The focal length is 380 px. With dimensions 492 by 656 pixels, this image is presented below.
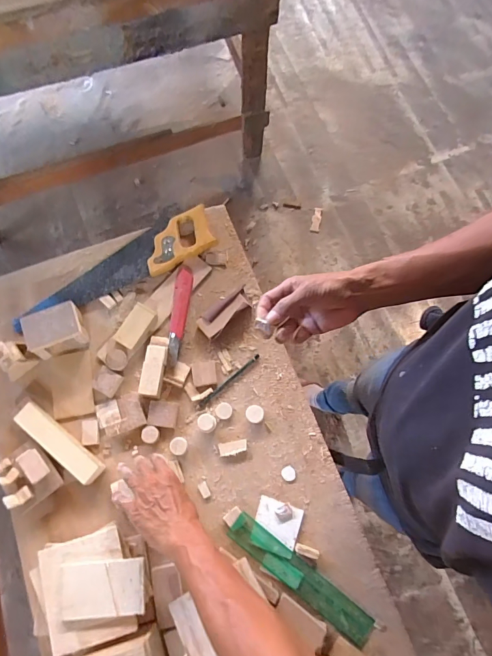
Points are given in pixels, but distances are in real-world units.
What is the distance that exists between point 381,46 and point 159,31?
3.983 feet

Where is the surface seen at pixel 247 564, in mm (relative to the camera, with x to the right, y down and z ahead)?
(1, 361, 564)

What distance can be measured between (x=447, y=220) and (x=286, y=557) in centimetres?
146.7

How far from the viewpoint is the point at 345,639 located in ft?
1.79

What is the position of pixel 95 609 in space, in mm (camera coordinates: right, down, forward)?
(-210, 394, 507)

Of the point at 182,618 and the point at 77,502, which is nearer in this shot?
the point at 182,618

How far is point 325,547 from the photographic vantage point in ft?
1.93

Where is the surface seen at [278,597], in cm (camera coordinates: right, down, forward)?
(4.8, 40.7, 55.5)

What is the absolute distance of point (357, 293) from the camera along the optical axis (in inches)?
18.77

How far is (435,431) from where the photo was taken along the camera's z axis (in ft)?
1.19

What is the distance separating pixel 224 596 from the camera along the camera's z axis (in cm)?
37.4

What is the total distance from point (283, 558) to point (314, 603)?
0.08m

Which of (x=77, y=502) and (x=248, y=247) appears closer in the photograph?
(x=77, y=502)

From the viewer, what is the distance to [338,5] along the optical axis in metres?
1.90

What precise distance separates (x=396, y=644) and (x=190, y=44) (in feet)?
5.08

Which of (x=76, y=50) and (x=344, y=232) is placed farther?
(x=344, y=232)

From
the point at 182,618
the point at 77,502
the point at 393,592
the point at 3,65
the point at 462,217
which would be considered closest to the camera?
the point at 182,618

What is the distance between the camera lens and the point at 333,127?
176.5 cm

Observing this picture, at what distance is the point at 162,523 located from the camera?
474 mm

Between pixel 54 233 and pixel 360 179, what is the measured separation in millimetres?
1337

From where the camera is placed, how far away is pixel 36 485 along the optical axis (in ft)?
1.95

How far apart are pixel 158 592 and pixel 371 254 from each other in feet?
4.63

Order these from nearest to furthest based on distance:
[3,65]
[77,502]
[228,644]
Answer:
1. [228,644]
2. [77,502]
3. [3,65]
